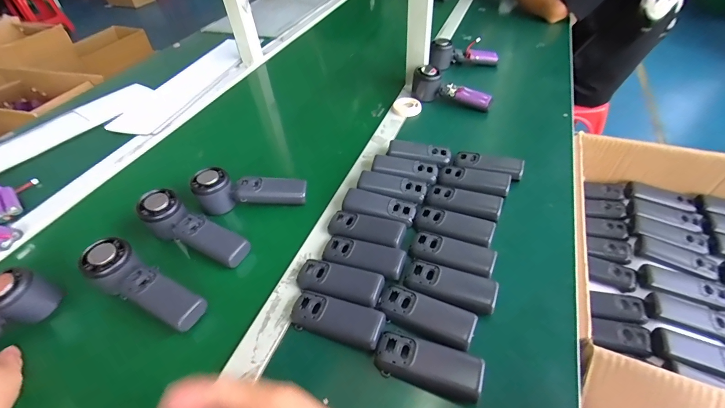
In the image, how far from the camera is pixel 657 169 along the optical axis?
60.7cm

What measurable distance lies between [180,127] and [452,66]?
622 millimetres

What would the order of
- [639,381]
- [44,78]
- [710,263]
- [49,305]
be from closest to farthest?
[639,381], [49,305], [710,263], [44,78]

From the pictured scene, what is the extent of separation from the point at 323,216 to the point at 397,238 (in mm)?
119

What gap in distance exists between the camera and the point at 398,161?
21.87 inches

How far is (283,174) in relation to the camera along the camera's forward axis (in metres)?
1.04

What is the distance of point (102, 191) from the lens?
0.58 m

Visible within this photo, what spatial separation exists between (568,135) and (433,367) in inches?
20.33

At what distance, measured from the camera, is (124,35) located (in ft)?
5.45

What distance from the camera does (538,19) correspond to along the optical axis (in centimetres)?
95.4

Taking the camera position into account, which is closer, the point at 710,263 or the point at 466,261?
the point at 466,261

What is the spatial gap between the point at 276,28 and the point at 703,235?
3.669ft

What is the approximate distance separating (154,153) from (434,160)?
521mm

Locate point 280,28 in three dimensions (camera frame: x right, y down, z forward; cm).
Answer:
(-25.1, -53.7, 104.0)

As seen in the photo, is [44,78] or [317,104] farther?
[44,78]

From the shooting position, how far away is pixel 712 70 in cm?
157.1

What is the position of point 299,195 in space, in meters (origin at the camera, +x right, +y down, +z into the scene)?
(-0.095, -0.012, 0.513)

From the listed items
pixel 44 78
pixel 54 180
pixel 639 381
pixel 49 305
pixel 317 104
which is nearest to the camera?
pixel 639 381

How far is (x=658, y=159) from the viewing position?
0.59m

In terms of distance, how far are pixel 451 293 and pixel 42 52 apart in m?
1.69

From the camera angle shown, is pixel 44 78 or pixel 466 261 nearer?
pixel 466 261

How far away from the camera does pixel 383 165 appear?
1.789ft

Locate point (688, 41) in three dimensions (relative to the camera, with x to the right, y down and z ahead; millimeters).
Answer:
(1306, -650, 1364)
